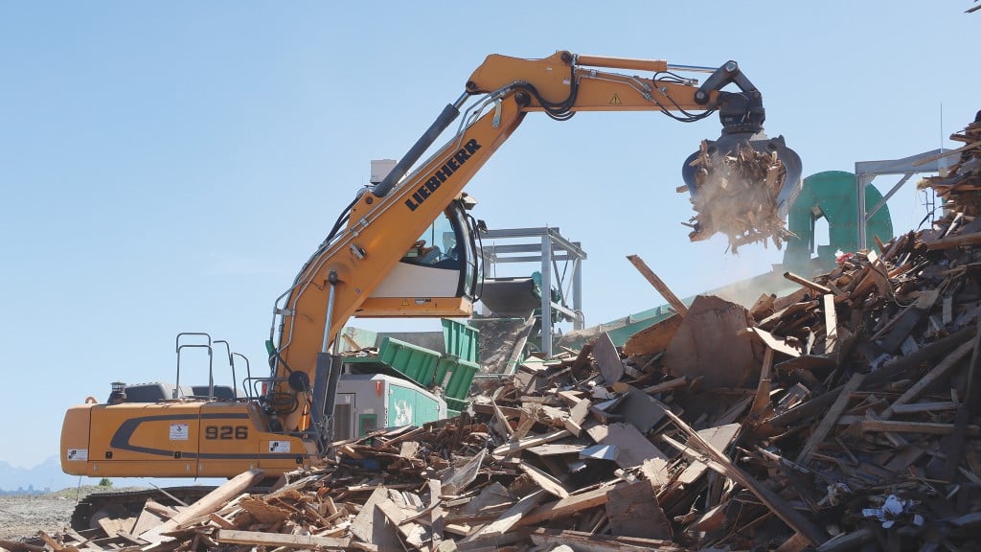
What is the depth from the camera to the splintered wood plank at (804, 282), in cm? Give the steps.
Edges: (783, 274), (831, 293)
True size parallel to the image plane ≈ 41.9 cm
Size in the image = sqrt((831 - 783)^2 + (293 - 274)^2) = 52 px
Focal length ≈ 1040 px
Distance from the camera = focal length * true size / size in the image = 1040 * 41.9 / 52 = 838.0 cm
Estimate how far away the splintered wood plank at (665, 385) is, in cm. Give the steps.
Edges: (644, 392), (686, 379)
True size parallel to the image plane ≈ 34.8 cm
Size in the image = sqrt((686 - 644)^2 + (392 - 379)^2) = 44 px
Distance from the camera = focal length * true size / size in the image = 1040 * 34.8 / 44 = 822.5 cm
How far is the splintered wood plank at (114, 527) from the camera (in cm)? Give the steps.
Edges: (97, 522), (133, 523)
True size parallel to the image plane ≈ 32.9 cm
Size in the image = sqrt((133 - 97)^2 + (523 - 522)^2) = 36 px
Distance from the camera = focal length * true size / size in the image = 1040 * 32.9 / 36 = 950.4 cm
